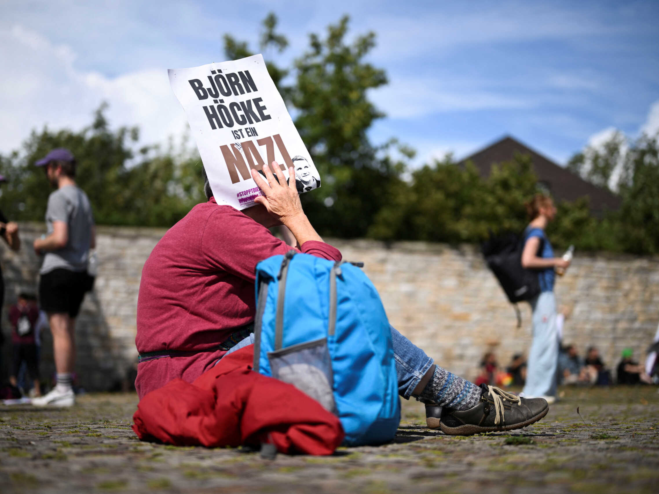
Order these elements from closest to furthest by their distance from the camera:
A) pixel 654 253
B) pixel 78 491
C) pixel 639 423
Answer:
pixel 78 491
pixel 639 423
pixel 654 253

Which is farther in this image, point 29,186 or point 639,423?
point 29,186

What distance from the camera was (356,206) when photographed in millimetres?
25675

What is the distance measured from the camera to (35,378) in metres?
9.26

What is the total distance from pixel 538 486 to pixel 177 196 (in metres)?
27.7

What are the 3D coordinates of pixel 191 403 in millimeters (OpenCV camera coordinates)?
(-511, 579, 2444)

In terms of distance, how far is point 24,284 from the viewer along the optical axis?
11306mm

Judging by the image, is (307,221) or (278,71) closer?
(307,221)

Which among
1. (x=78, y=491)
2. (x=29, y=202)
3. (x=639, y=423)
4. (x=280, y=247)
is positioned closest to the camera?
(x=78, y=491)

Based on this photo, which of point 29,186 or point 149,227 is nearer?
point 149,227

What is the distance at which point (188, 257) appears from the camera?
2.69 metres

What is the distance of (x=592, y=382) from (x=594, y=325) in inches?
91.0

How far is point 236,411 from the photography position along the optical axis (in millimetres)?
2296

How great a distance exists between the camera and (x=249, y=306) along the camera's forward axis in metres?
2.83

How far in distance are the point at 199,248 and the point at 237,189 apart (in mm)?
420

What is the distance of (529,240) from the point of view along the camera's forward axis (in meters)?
6.38

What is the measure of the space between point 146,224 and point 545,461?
49.6ft

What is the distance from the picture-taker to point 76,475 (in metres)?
1.85

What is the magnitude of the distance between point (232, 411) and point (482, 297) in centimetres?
1226

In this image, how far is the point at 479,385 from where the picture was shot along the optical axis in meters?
3.00

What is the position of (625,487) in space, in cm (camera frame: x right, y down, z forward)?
(76, 62, 172)

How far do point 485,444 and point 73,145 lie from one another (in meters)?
41.3

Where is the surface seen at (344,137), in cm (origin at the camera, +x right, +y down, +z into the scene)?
(55, -395, 2395)
